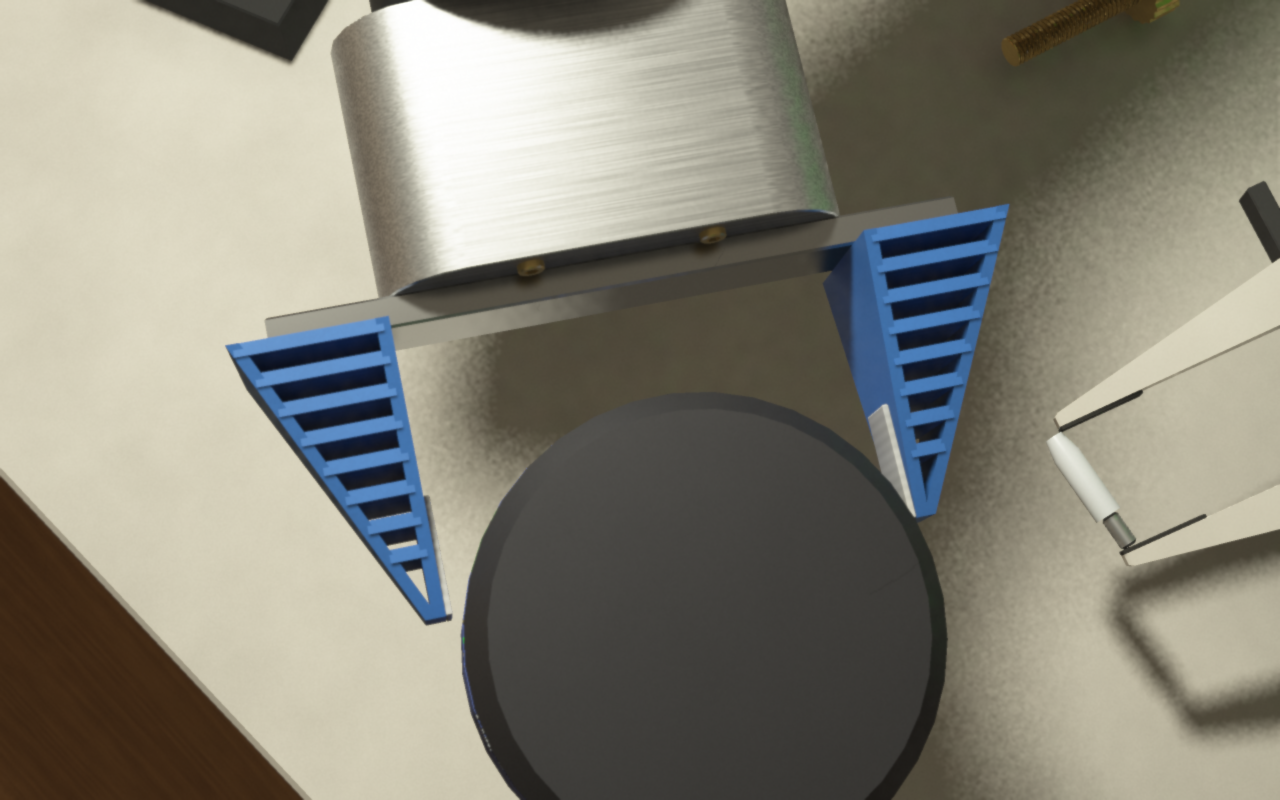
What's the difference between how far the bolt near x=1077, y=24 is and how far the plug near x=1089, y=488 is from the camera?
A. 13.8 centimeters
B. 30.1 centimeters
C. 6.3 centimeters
A.
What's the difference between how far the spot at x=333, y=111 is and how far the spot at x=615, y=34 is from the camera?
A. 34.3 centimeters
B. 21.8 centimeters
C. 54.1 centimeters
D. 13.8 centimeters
A.
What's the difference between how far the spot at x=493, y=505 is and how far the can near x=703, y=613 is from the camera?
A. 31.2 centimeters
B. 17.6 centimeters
A.
